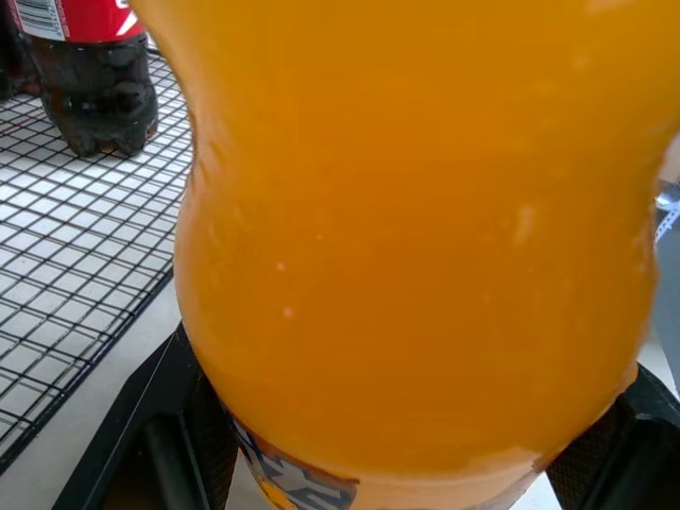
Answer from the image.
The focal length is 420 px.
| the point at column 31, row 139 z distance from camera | 0.258 metres |
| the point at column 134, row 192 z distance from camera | 0.237 metres |
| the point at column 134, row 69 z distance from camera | 0.228 metres |
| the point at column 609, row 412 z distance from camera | 0.063 metres |
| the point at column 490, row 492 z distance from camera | 0.061 metres |
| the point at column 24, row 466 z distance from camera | 0.128 metres |
